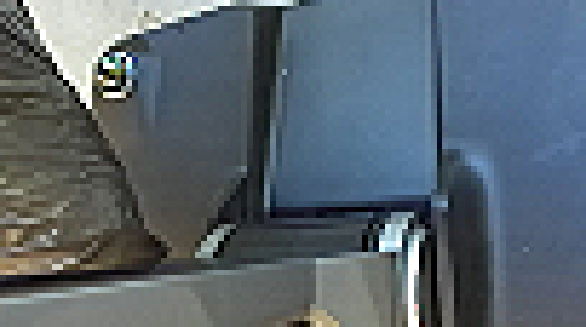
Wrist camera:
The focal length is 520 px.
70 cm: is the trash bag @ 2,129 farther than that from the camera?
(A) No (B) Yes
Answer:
(A)
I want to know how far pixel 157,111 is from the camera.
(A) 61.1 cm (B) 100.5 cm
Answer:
(A)
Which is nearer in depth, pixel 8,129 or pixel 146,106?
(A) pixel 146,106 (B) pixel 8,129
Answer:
(B)
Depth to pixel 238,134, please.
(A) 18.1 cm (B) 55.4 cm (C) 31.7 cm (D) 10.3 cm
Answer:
(B)
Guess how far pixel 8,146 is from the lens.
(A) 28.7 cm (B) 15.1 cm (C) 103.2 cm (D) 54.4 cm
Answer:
(A)
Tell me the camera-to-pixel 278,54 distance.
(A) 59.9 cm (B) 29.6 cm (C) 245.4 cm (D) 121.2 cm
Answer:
(A)
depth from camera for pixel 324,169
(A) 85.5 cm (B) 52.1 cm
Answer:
(B)
